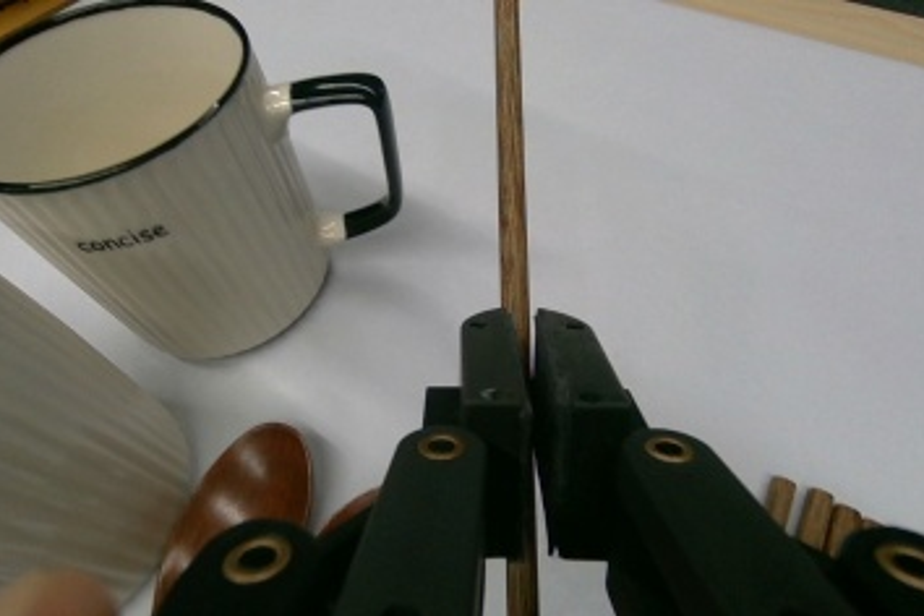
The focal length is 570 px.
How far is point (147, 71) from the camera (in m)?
0.199
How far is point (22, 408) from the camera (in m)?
0.124
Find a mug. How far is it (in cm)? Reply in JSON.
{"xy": [121, 170], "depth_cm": 14.0}
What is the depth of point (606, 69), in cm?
30.1
